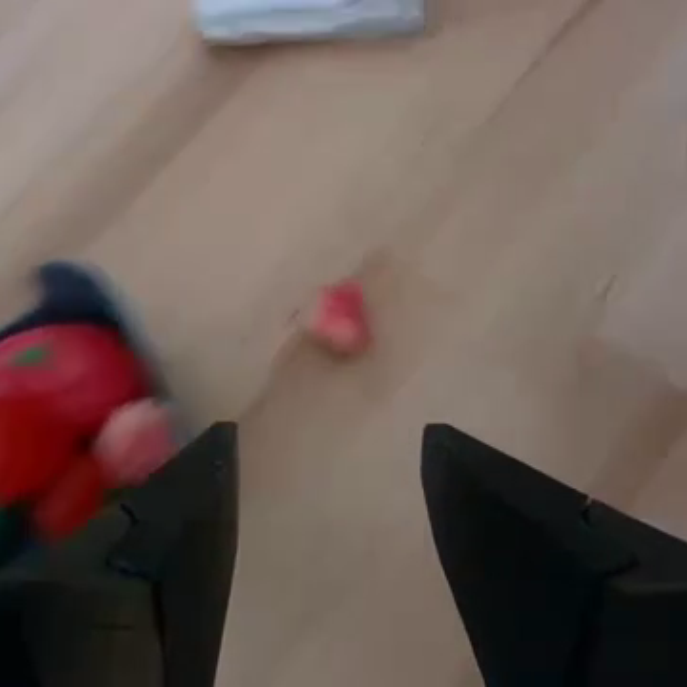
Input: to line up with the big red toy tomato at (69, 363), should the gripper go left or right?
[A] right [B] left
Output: B
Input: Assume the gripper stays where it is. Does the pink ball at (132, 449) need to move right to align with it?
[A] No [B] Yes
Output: B
